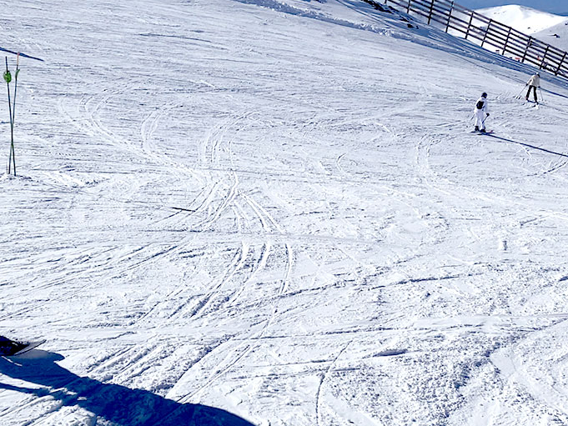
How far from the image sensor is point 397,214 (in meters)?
8.77

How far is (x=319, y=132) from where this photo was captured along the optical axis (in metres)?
13.7

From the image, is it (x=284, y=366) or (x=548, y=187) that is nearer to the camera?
(x=284, y=366)

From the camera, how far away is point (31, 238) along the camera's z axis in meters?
6.59

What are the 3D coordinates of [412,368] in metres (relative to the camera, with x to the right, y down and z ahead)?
(0.94, 1.13, 4.57)

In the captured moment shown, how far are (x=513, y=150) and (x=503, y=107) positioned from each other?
5.62m

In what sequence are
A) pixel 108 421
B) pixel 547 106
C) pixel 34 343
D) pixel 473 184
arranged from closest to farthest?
pixel 108 421 → pixel 34 343 → pixel 473 184 → pixel 547 106

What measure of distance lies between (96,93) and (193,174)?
561 centimetres

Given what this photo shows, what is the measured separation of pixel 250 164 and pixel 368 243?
3819 millimetres

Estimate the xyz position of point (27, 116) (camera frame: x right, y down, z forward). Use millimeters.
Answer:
(-4797, -1811, 11869)

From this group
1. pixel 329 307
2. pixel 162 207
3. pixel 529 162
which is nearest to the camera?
pixel 329 307

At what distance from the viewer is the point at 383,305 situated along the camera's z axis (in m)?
5.70

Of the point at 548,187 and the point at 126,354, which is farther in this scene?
the point at 548,187

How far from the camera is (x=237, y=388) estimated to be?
4170 millimetres

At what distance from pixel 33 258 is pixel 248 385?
2.94m

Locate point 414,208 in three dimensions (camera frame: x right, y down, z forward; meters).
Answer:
(1.90, -0.06, 9.15)

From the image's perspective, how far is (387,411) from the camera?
158 inches

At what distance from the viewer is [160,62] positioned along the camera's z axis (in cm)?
1778

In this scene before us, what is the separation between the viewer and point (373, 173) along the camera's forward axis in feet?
36.5

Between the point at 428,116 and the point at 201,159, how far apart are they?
318 inches

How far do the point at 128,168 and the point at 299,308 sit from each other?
16.7 ft

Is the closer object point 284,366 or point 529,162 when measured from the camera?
point 284,366

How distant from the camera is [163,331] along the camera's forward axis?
192 inches
